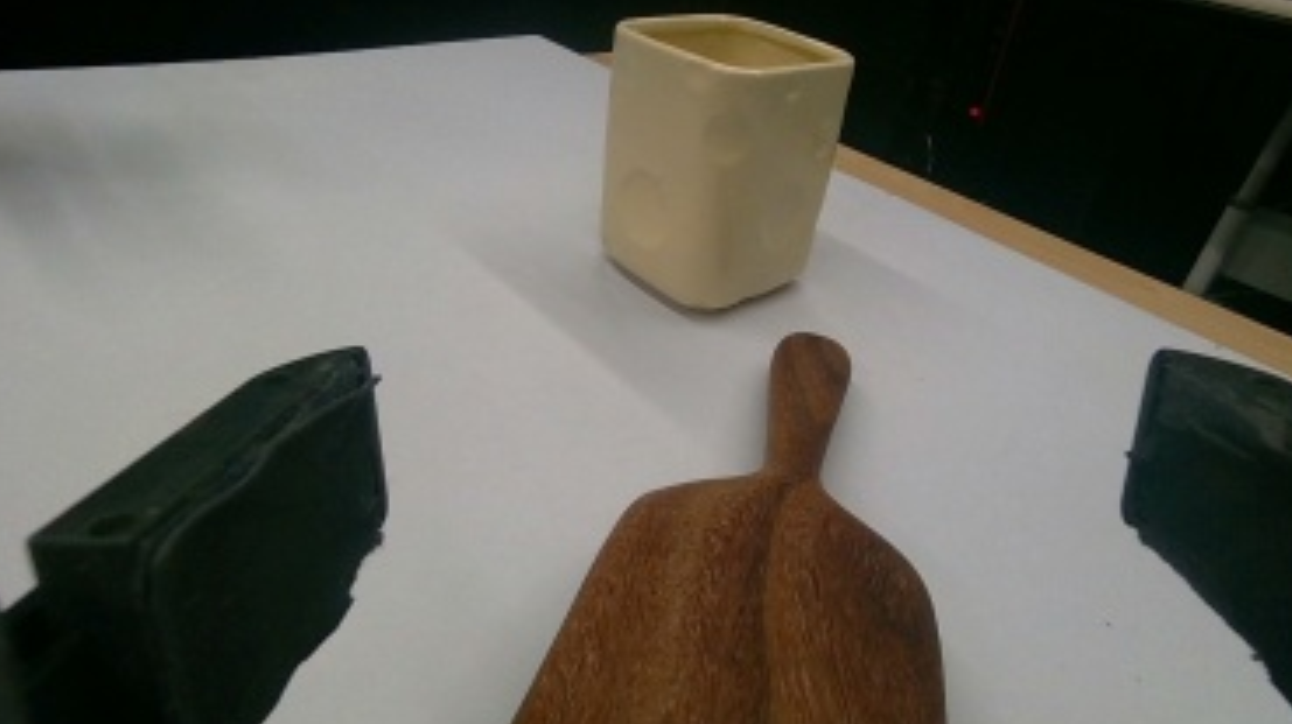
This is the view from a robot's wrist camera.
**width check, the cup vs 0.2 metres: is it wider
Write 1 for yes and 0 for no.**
0

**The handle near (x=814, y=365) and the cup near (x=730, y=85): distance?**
0.106 metres.

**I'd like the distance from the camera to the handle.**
0.272 metres.

